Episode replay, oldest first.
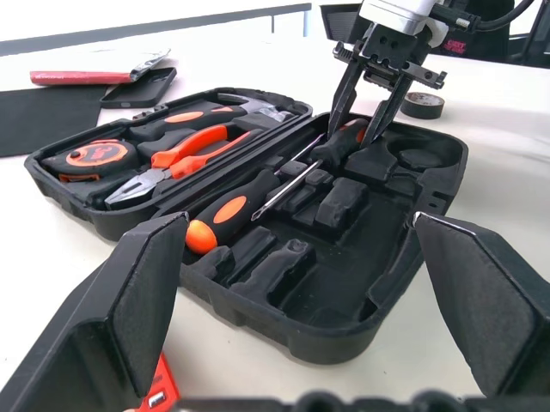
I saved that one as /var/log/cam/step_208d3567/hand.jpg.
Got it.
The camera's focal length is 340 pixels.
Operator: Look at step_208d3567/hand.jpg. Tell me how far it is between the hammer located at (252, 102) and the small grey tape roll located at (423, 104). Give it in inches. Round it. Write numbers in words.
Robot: eight inches
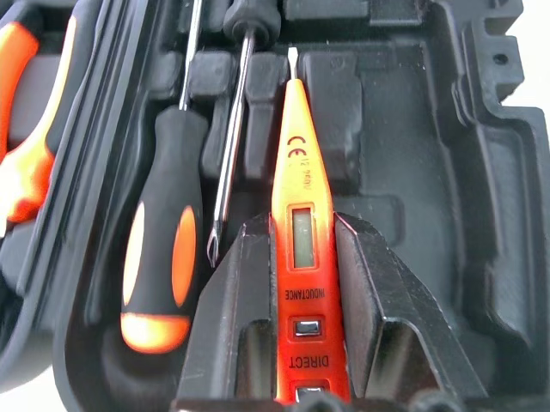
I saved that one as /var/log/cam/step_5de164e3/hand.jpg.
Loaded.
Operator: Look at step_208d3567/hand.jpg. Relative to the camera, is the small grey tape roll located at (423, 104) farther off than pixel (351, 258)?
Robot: yes
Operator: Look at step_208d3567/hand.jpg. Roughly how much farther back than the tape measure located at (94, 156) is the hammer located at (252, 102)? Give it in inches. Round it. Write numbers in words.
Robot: four inches
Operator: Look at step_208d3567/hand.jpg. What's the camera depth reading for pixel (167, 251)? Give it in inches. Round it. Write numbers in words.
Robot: three inches
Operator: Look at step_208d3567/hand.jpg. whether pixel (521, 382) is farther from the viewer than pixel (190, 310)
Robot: no
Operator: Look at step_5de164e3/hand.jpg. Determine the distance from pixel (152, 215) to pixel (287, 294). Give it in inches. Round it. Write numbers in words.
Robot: two inches
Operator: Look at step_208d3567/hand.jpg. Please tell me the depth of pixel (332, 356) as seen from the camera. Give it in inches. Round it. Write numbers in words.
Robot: six inches
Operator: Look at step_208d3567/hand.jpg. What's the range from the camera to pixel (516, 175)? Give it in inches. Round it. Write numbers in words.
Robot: eleven inches
